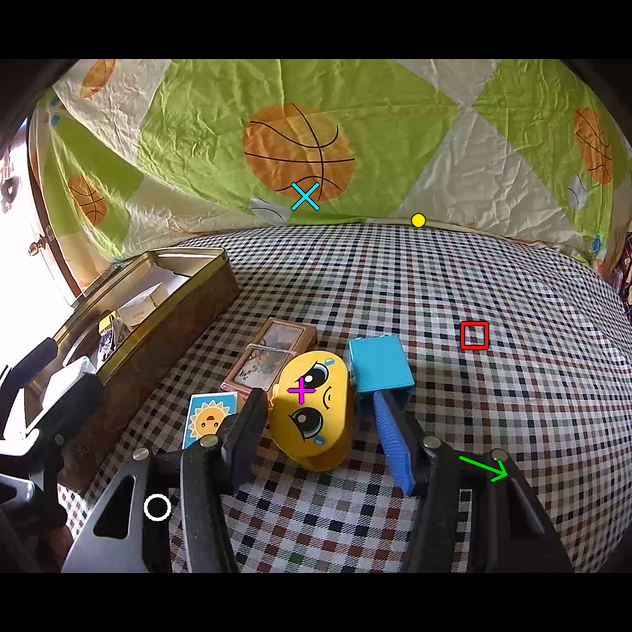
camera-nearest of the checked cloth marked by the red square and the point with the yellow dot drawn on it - The checked cloth marked by the red square.
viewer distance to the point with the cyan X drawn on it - 31.5 cm.
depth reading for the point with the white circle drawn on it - 4.7 cm.
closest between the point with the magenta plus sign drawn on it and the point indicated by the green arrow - The point indicated by the green arrow.
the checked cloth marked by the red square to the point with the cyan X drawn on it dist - 28.7 cm.
